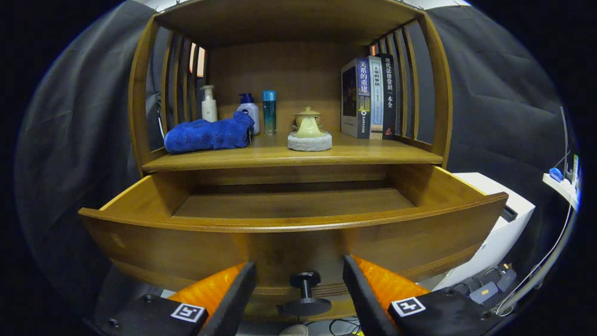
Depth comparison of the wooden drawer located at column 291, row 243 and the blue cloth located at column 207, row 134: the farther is the blue cloth.
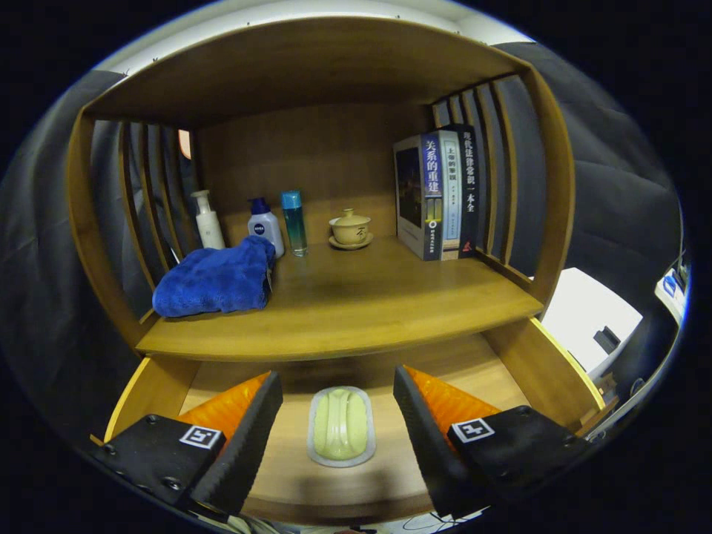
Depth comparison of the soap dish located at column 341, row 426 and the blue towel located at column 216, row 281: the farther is the blue towel.
